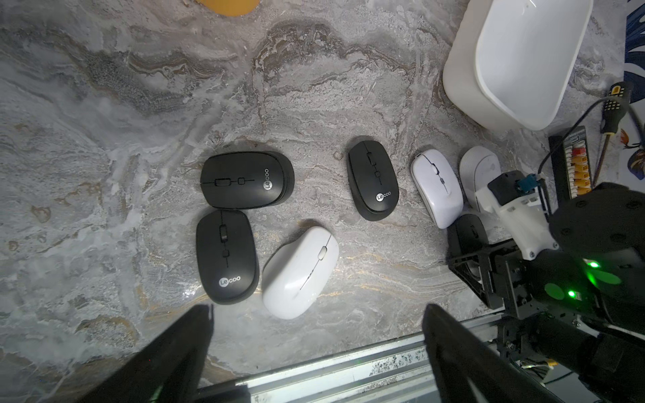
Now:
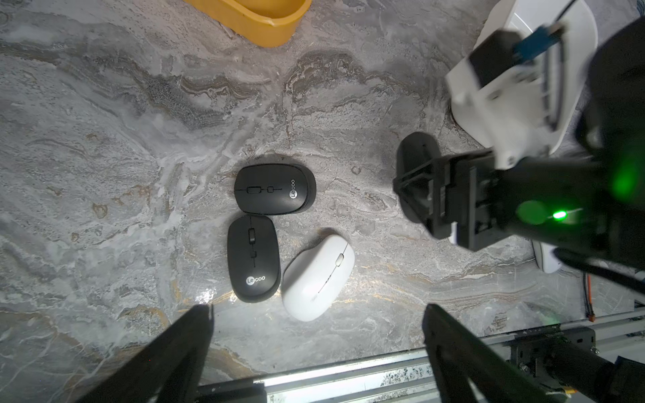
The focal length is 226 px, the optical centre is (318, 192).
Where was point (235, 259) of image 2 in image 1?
[206, 260]
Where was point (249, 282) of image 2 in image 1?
[222, 284]
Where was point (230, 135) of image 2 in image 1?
[193, 120]
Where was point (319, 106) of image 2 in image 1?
[294, 85]
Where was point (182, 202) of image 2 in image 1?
[141, 199]
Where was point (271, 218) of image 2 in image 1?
[245, 212]
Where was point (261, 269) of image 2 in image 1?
[235, 269]
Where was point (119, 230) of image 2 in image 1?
[67, 235]
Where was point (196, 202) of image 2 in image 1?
[158, 199]
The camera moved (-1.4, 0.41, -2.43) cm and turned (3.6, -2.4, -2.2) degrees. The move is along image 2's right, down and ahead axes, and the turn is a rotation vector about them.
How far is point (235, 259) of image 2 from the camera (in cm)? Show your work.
Match in image 1: (206, 260)
Lens distortion: small
Corrected for the turn = (206, 260) rotated by (-3.6, 2.4, 2.2) degrees = (213, 270)
Parallax in x = 213 − 235 = -22 px
Pixels from centre = 213 − 318 = -105 px
Depth = (focal length × move right − pixels from centre × move ahead) / parallax = (226 × (-1.4) − (-105) × (-2.43)) / (-22) = (-316.4 − 255.15) / (-22) = -571.55 / (-22) = 26.0 cm
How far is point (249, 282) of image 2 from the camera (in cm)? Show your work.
Match in image 1: (222, 284)
Lens distortion: small
Corrected for the turn = (222, 284) rotated by (-3.6, 2.4, 2.2) degrees = (227, 296)
Parallax in x = 227 − 249 = -22 px
Pixels from centre = 227 − 318 = -91 px
Depth = (focal length × move right − pixels from centre × move ahead) / parallax = (226 × (-1.4) − (-91) × (-2.43)) / (-22) = (-316.4 − 221.13) / (-22) = -537.53 / (-22) = 24.4 cm
